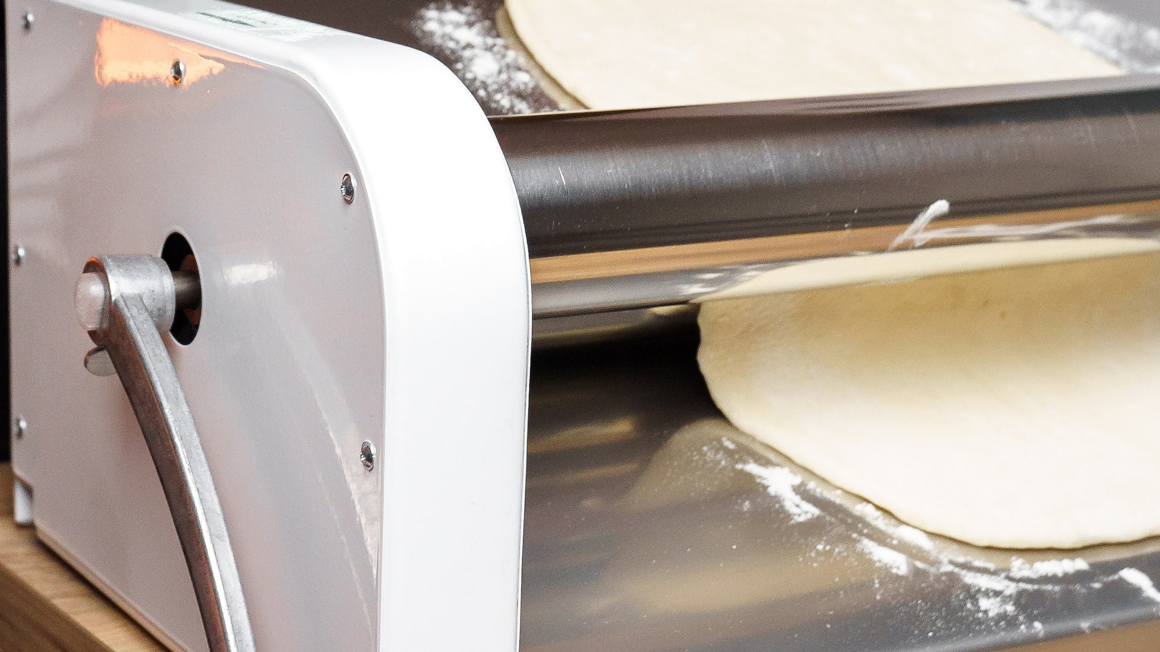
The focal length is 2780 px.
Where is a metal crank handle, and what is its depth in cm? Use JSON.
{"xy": [193, 508], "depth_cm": 69.3}
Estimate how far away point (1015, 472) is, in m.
0.78
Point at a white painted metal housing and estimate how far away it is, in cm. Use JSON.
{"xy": [287, 364], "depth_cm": 68.5}
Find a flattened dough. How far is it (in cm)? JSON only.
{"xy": [767, 25], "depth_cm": 86.3}
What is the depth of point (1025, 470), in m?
0.79
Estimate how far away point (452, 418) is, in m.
0.65
